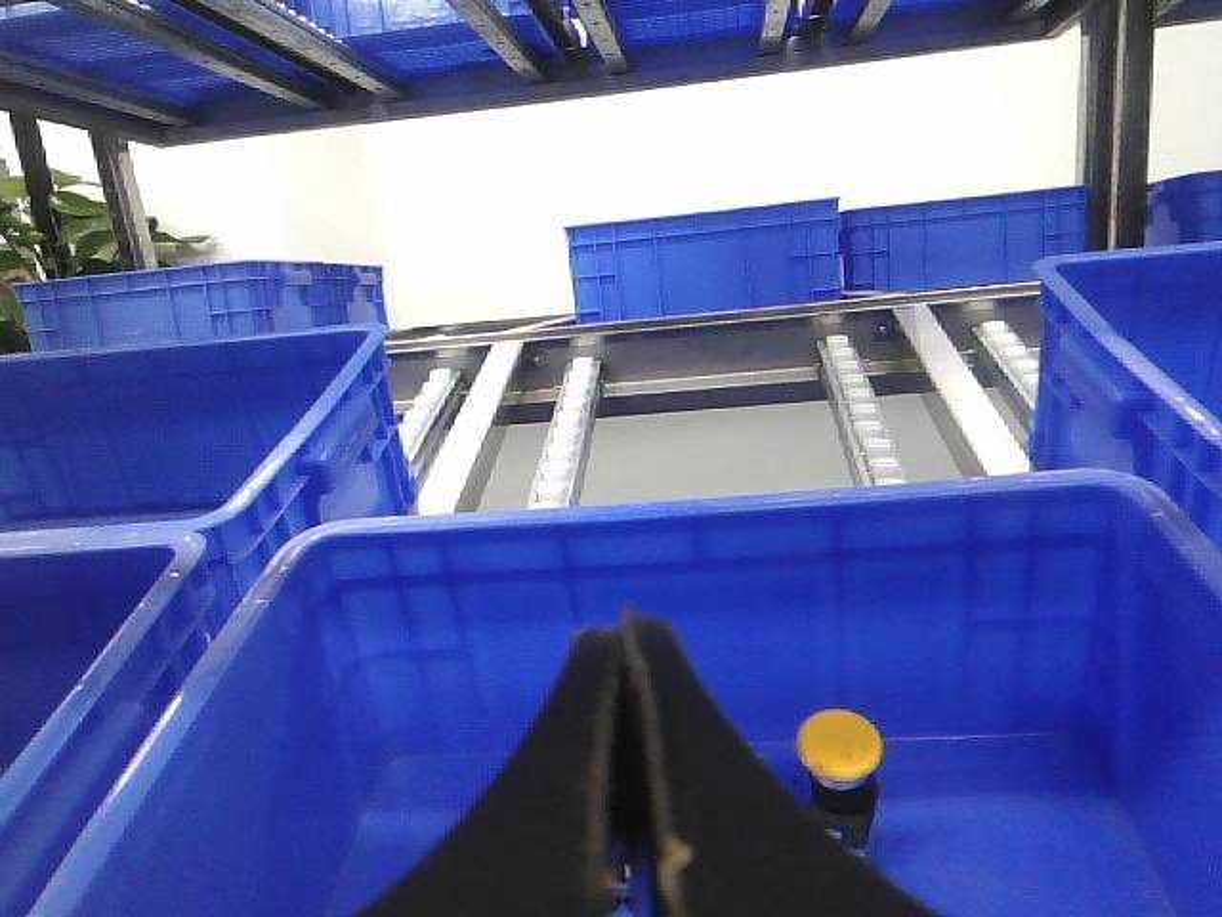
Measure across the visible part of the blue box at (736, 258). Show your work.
Real size ≈ 39.6 cm
Edge pixels: (574, 275), (838, 248)
Size in the image = √((838 - 574)² + (275 - 248)²) = 265 px
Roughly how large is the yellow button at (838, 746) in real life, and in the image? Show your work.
Real size ≈ 3.7 cm
Edge pixels: (799, 746), (883, 746)
Size in the image = 883 - 799 = 84 px
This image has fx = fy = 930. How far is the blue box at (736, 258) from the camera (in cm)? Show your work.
Depth = focal length × real size / size in the image = 930 × 39.6 / 265 = 139.0 cm
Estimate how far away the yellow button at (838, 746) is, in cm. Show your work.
Depth = focal length × real size / size in the image = 930 × 3.7 / 84 = 41.0 cm
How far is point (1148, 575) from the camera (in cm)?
41.7
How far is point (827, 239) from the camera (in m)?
1.382
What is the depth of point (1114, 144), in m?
1.619
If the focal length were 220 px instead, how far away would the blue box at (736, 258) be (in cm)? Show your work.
Depth = focal length × real size / size in the image = 220 × 39.6 / 265 = 32.9 cm
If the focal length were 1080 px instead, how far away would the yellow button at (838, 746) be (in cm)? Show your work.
Depth = focal length × real size / size in the image = 1080 × 3.7 / 84 = 47.6 cm
